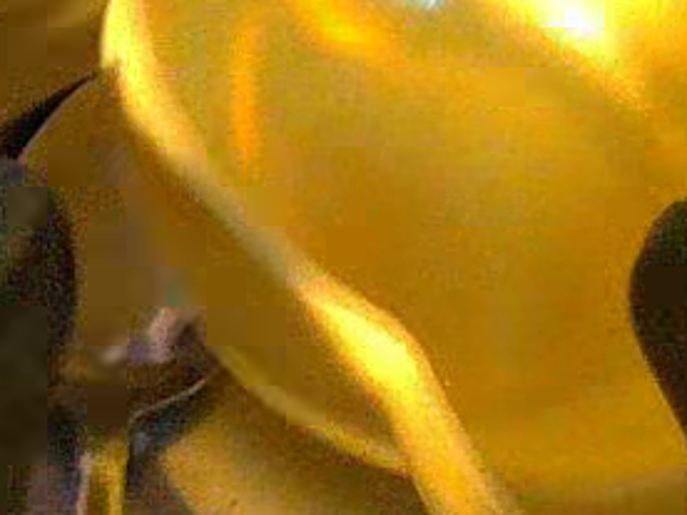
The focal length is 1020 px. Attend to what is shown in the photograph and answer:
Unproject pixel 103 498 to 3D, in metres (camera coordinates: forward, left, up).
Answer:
(0.137, 0.033, -0.033)

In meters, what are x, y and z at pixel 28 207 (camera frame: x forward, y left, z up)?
(0.090, 0.029, 0.005)

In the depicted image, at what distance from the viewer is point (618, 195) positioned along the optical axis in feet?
0.56

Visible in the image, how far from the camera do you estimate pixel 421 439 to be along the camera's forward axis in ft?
0.31

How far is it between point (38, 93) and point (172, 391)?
5.6cm

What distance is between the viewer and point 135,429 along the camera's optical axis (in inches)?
5.74

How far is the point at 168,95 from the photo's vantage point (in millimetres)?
107

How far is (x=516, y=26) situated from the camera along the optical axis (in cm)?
17.9

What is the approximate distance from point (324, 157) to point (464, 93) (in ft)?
0.10

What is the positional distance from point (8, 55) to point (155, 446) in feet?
0.22

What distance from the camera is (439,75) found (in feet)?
0.58

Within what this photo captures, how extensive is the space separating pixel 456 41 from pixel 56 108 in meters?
0.07

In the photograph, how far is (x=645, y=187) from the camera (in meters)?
0.17

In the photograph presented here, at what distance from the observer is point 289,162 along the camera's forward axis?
0.536 feet

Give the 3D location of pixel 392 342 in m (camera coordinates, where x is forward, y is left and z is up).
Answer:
(0.094, -0.004, -0.008)

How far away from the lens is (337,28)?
171 mm
